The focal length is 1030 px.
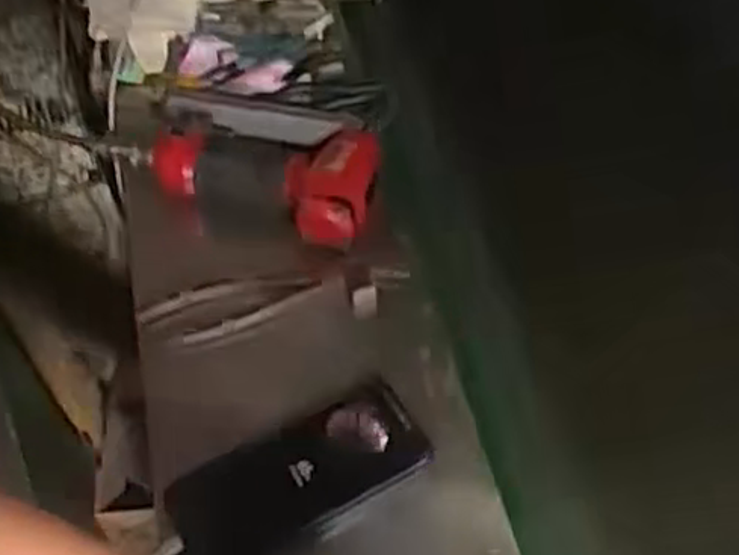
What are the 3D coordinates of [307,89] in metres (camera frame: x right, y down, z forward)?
(-0.059, -0.178, 1.018)

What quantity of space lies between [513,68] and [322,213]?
2.580 feet

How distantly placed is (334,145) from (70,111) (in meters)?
0.54

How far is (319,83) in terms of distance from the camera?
3.335 ft

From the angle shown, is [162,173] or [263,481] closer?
[263,481]

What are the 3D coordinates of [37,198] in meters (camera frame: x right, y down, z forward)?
(-0.396, -0.091, 1.253)

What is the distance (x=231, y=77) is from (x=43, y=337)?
55.1 centimetres

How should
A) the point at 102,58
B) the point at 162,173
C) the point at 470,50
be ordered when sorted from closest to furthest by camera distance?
1. the point at 162,173
2. the point at 102,58
3. the point at 470,50

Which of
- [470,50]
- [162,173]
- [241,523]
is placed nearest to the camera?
[241,523]

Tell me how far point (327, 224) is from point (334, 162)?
0.194 ft

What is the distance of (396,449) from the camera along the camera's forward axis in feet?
2.20

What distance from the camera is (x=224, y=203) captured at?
917 millimetres

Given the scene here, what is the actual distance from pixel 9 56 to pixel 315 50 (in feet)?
1.30

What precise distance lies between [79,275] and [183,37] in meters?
0.39

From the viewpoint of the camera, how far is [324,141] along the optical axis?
2.996 feet

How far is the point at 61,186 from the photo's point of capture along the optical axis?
1.24m

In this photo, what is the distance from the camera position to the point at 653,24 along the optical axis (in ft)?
4.75

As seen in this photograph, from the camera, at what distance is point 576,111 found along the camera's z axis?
5.139ft

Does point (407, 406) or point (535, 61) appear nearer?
point (407, 406)

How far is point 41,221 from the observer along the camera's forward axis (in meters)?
1.28

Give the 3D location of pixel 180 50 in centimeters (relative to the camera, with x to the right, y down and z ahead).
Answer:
(-19.2, -22.8, 108.4)

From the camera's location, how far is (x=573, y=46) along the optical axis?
4.836 ft

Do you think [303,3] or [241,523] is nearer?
[241,523]
